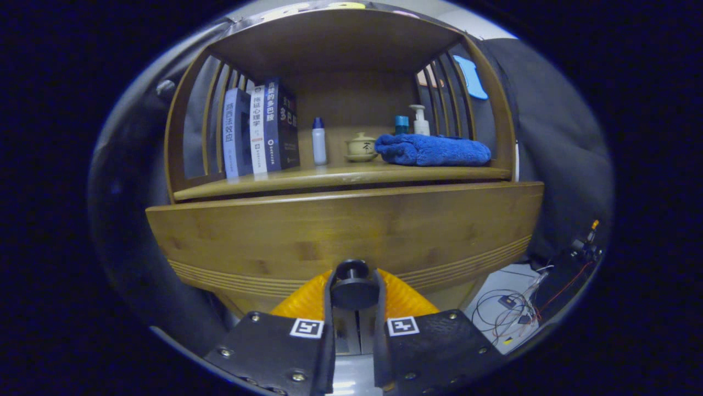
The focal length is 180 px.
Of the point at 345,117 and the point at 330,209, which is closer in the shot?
the point at 330,209

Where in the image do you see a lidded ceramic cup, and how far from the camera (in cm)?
(360, 146), 41.1 cm

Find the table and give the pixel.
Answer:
(340, 174)

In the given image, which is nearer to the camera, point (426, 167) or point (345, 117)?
point (426, 167)

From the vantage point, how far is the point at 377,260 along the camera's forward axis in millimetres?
163

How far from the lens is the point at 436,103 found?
1.275ft

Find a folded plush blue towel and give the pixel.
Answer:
[434,150]

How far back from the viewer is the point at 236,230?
14.9cm

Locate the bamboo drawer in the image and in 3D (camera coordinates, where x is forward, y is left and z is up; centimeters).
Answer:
(340, 231), at (15.3, 1.2, -2.6)

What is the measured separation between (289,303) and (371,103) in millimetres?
590

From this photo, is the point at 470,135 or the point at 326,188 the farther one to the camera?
the point at 470,135

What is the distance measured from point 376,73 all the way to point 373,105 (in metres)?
0.153

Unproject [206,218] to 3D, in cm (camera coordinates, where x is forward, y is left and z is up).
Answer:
(14.3, 15.8, -1.5)

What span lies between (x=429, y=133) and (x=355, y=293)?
0.491m

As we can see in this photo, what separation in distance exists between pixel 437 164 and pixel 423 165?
22 millimetres

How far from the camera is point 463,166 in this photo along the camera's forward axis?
244 mm

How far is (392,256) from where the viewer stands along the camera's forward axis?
165 millimetres

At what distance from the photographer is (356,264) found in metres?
0.152

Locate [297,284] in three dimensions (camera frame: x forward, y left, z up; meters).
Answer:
(0.164, 0.059, -0.094)

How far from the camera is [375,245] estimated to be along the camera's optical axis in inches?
6.27

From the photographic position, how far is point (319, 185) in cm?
18.8

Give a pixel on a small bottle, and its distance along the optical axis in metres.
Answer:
(318,142), 0.406 metres
